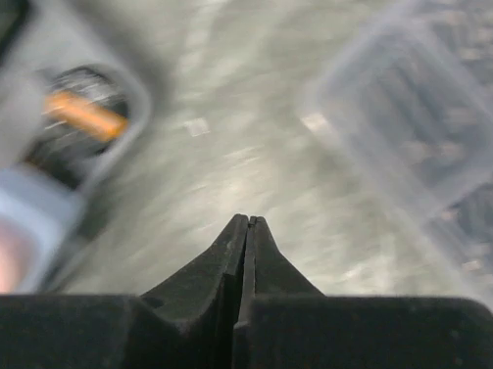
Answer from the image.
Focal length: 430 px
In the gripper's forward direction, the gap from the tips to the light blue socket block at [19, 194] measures 2.9 cm.
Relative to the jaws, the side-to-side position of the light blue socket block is 10.2 cm left.
